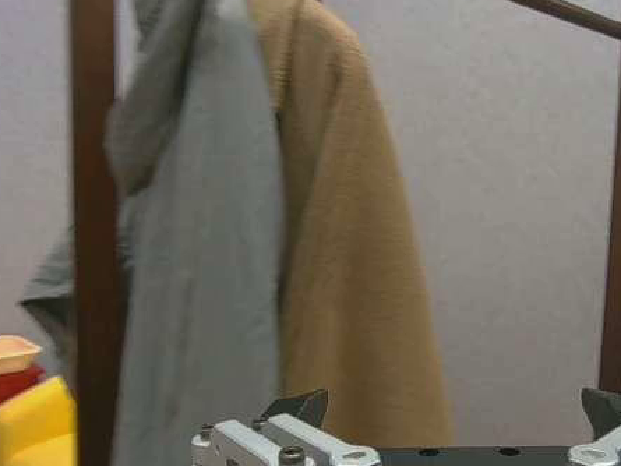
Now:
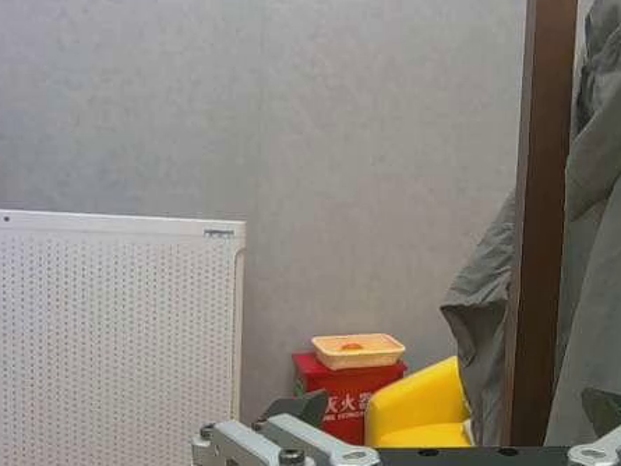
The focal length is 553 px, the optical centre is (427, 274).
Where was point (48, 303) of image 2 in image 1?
out of view
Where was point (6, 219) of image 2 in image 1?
out of view
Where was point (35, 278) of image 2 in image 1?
out of view
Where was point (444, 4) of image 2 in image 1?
hidden
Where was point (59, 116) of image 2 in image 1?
out of view
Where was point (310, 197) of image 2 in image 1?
hidden
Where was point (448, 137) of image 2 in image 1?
hidden
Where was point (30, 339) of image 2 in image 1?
out of view
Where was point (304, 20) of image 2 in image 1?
hidden
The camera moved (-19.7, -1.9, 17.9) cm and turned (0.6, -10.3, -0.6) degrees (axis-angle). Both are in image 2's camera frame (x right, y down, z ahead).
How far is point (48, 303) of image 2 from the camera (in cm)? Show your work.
Match in image 1: out of view, so can't triangulate
Depth ≈ 109.7 cm
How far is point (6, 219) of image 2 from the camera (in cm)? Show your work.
Match in image 1: out of view, so can't triangulate
Depth ≈ 104.5 cm
